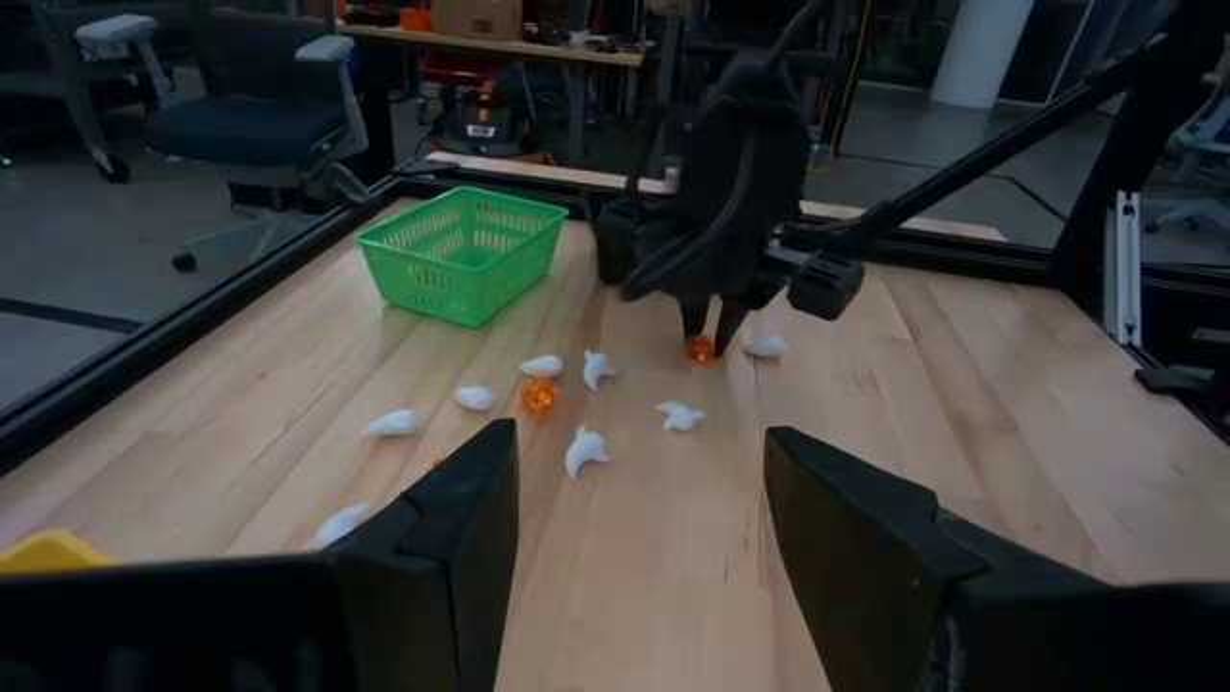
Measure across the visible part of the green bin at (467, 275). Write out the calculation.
Physical size ≈ 15.1 cm
Opposite edges: (363, 232), (546, 274)
Size in pixels = √((546 - 363)² + (274 - 232)²) = 188 px
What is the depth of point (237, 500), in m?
0.313
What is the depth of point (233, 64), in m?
2.086
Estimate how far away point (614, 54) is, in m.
2.513
